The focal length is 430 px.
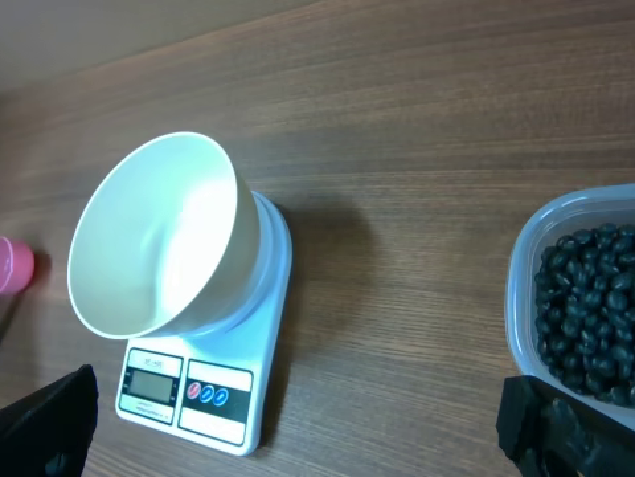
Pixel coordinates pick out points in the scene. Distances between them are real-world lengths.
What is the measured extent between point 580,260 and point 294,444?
0.747 ft

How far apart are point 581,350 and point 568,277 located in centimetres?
3.7

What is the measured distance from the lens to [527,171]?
317mm

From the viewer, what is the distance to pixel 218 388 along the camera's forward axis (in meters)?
0.34

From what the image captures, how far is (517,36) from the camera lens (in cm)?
36.3

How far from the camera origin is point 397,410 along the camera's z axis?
295mm

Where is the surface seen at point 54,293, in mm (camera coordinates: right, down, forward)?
(-320, 67, 511)

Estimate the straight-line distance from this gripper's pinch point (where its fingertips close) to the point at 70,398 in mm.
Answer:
47

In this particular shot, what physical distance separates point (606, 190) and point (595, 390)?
10.1 cm

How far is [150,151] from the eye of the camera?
361mm

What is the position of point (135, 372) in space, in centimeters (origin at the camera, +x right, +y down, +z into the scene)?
(-16.4, 12.1, 38.1)

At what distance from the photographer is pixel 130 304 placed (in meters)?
0.36

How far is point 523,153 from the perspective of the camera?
324mm

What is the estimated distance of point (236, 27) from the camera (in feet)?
1.80

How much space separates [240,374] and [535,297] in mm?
216

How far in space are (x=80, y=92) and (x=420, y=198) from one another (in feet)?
1.99

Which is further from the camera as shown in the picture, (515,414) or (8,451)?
(515,414)

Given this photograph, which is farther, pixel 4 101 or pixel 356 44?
pixel 4 101

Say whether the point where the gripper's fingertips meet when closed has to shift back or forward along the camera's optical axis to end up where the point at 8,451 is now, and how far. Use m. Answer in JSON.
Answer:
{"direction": "back", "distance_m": 0.029}

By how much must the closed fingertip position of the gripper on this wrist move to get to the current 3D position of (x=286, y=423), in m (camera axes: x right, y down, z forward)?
(-0.021, 0.106, 0.230)

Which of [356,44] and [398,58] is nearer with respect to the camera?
[398,58]

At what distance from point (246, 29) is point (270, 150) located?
7.96 inches

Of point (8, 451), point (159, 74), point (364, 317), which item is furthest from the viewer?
point (159, 74)

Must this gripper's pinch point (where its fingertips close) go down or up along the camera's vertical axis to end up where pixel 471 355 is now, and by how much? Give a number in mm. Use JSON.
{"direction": "down", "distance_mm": 43}

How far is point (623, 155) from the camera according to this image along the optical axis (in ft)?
0.96

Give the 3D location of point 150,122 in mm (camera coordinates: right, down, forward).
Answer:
(-220, -152, 556)

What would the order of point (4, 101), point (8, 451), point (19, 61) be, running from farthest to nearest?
point (4, 101) > point (19, 61) > point (8, 451)
